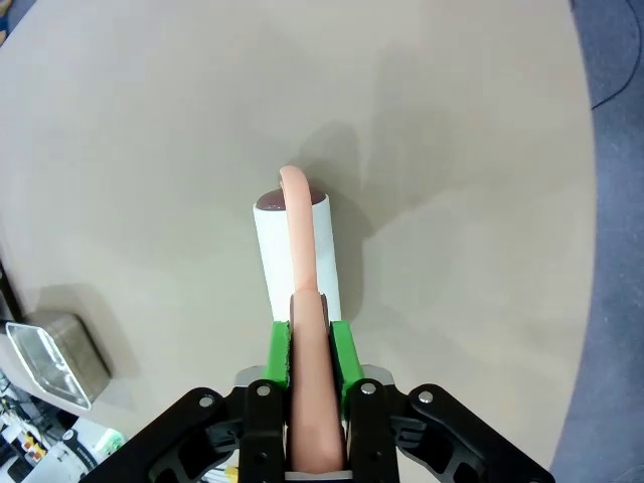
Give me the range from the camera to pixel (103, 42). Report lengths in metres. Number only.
0.230
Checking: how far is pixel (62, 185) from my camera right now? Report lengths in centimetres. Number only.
30.3
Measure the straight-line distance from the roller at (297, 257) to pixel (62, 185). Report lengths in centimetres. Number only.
29.4
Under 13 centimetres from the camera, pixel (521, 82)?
nope
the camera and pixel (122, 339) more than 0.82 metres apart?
nope
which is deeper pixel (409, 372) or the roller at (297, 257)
pixel (409, 372)
